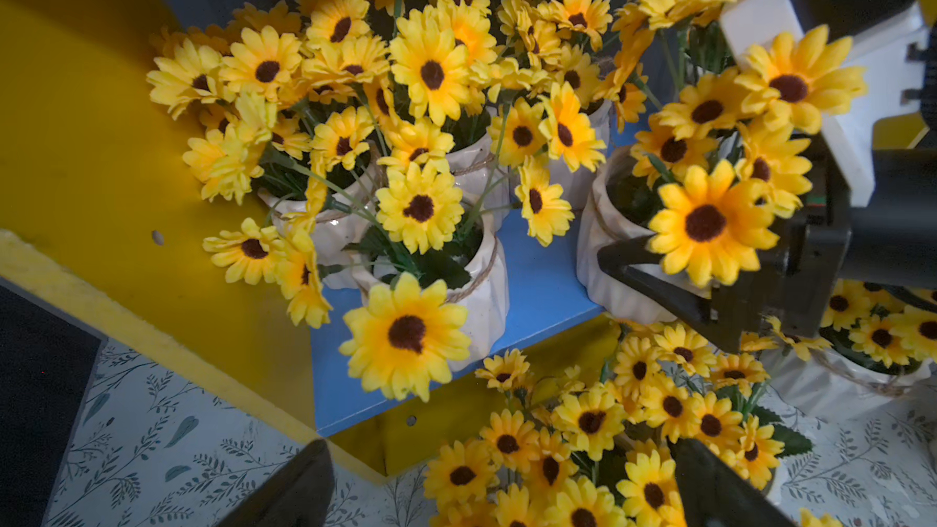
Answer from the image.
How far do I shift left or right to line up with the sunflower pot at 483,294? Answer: Best guess: 1.0 centimetres left.
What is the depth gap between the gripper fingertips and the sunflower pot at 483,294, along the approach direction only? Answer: The sunflower pot at 483,294: 10.2 centimetres.
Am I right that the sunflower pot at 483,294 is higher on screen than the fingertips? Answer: Yes.
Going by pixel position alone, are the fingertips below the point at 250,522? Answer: No.
